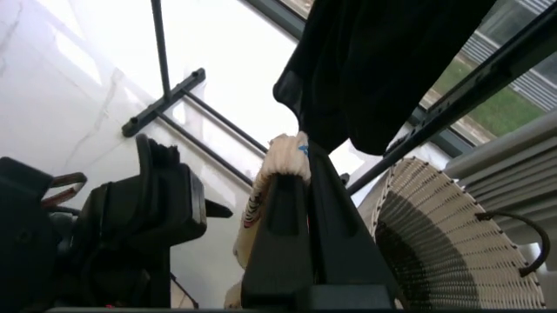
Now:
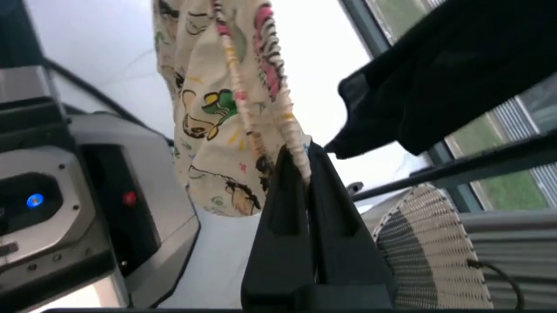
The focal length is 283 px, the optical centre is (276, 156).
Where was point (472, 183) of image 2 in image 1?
[452, 125]
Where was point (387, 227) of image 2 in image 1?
[386, 211]
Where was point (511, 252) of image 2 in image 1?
[515, 180]
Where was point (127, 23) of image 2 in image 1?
[41, 123]
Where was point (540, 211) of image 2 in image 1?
[523, 132]
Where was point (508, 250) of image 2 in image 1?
[511, 180]
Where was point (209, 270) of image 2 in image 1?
out of view
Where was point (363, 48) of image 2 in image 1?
[294, 44]
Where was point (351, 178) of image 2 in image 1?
hidden
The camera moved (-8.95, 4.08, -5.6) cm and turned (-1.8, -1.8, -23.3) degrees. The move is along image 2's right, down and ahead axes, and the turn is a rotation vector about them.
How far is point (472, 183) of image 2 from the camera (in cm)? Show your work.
Same point in image 1: (452, 125)
Lens distortion: small
With the camera's turn undone = (452, 125) rotated by (1.8, 1.8, 23.3) degrees = (464, 191)
Disparity in x = 464 - 472 = -8 px, too small to triangulate
Estimated depth ≈ 133.6 cm
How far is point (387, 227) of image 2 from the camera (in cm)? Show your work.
Same point in image 1: (386, 211)
Lens distortion: small
With the camera's turn undone = (386, 211) rotated by (1.8, 1.8, 23.3) degrees = (366, 243)
Disparity in x = 366 - 387 = -21 px
Pixels from centre = 366 - 276 = 90 px
Depth = (focal length · move right - pixels from centre · move ahead) / disparity = (283 · (-8.95) - 90 · (-5.6)) / (-21) = (-2532.85 - (-504)) / (-21) = -2028.85 / (-21) = 96.6 cm
